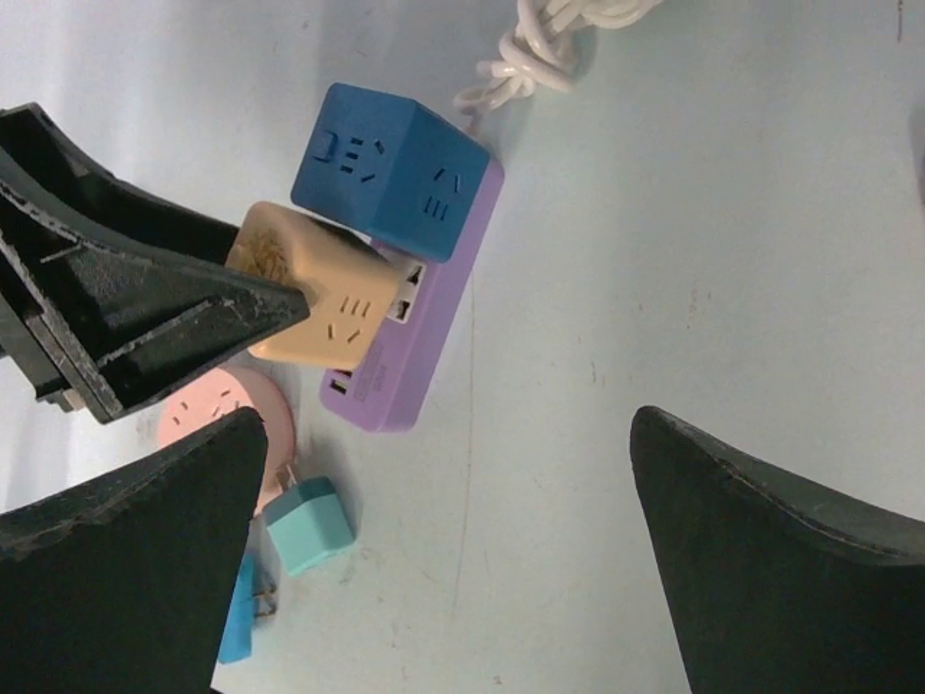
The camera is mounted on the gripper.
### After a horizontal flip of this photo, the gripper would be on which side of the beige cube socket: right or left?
Left

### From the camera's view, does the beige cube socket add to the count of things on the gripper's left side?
Yes

